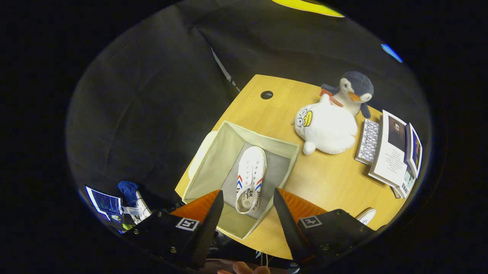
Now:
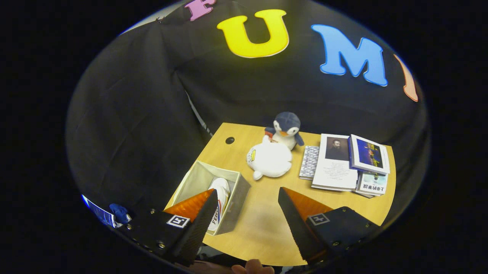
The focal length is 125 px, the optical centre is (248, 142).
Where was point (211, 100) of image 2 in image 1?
[242, 48]
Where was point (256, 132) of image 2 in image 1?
[302, 88]
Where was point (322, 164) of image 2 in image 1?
[385, 149]
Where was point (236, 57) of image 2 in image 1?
[280, 6]
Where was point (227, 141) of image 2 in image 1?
[263, 96]
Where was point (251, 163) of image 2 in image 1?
[303, 130]
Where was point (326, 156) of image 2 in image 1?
[388, 140]
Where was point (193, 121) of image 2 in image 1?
[217, 74]
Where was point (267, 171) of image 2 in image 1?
[323, 144]
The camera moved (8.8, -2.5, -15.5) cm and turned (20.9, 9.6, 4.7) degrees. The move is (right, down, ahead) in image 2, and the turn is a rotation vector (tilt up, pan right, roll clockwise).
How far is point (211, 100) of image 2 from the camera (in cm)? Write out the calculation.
In image 1: (242, 48)
Lens distortion: too large to triangulate
Depth ≈ 79.0 cm
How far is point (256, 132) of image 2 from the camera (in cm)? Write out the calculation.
In image 1: (302, 88)
Lens distortion: too large to triangulate
Depth ≈ 72.5 cm
